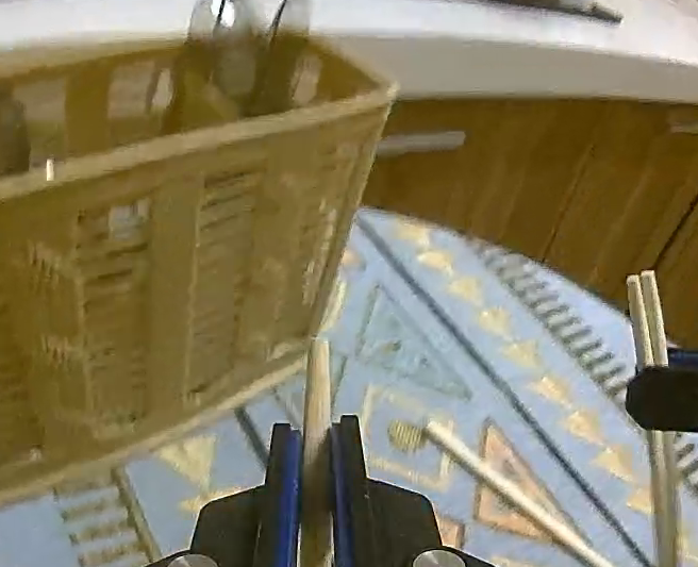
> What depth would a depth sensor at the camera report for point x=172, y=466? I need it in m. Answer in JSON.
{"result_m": 0.256}
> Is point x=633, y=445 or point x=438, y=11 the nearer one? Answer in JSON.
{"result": "point x=633, y=445"}
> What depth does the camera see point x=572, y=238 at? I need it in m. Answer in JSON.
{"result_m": 0.764}
